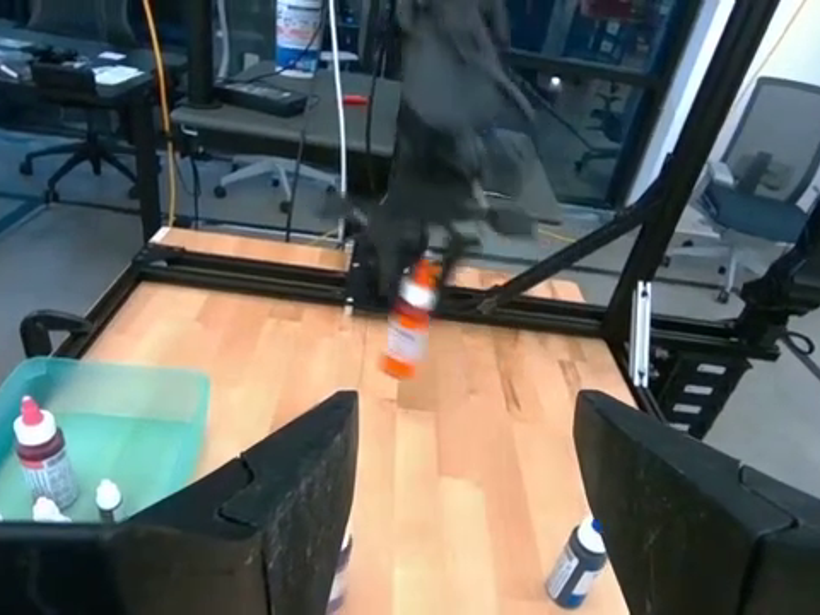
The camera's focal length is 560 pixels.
Please check if the red-orange bottle at pixel column 410, row 313's width goes beyond 7.4cm.
No.
the depth at the red-orange bottle at pixel column 410, row 313? Use a full sentence.
The depth of the red-orange bottle at pixel column 410, row 313 is 48.4cm.
